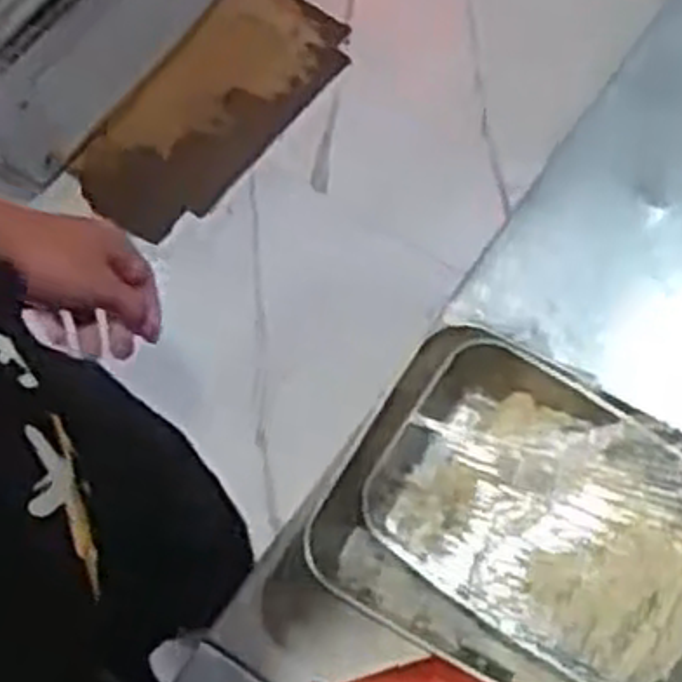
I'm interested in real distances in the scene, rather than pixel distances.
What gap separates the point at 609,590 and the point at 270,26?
1484 millimetres

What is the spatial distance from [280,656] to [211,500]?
258mm

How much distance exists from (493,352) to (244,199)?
3.957 feet

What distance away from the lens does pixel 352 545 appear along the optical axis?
0.79m

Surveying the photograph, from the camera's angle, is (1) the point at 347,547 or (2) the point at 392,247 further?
(2) the point at 392,247

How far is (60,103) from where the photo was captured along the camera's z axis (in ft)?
5.96

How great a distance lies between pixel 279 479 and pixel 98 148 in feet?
1.94

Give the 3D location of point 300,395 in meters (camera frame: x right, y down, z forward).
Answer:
(-0.061, 0.083, 1.843)

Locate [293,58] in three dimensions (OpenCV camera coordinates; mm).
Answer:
(-77, -462, 2018)

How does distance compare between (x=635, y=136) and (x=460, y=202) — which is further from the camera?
(x=460, y=202)

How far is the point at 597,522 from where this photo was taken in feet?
2.43

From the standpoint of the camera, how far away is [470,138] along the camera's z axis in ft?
6.64

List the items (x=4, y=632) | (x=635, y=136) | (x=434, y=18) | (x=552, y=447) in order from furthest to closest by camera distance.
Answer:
1. (x=434, y=18)
2. (x=635, y=136)
3. (x=552, y=447)
4. (x=4, y=632)

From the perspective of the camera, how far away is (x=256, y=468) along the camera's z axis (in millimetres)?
1793

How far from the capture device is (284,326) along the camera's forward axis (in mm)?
1880

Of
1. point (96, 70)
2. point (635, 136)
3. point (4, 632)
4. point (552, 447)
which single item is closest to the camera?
point (4, 632)

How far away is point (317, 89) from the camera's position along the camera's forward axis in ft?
6.61

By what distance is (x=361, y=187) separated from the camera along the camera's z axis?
1974mm

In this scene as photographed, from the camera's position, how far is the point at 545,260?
88.6 centimetres

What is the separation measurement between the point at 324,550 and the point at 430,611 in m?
0.08

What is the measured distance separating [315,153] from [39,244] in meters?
1.28

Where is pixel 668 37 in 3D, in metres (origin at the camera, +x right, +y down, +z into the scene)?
(0.253, -0.234, 0.934)
